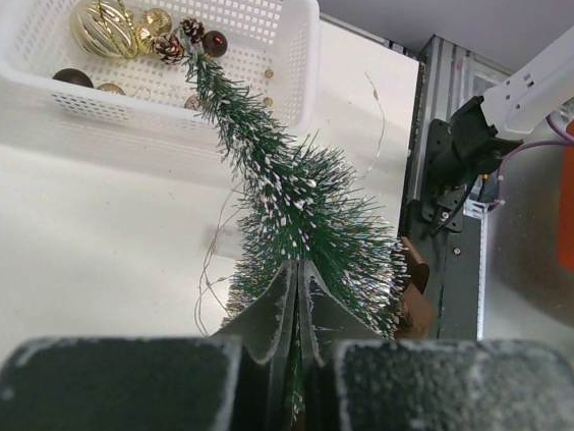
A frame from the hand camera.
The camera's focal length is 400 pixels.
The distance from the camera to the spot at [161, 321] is 44.8 cm.
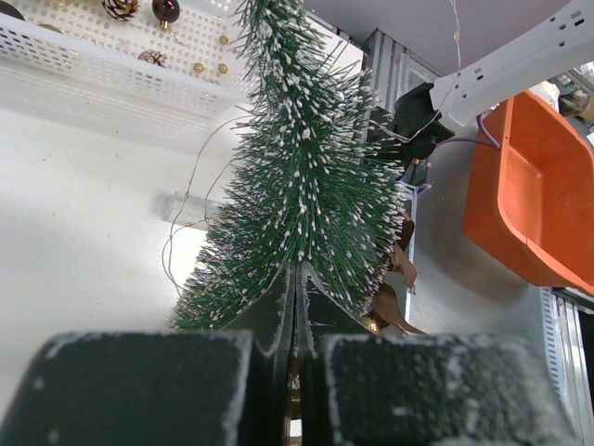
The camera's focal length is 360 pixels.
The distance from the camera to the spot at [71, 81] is 43.5 cm.
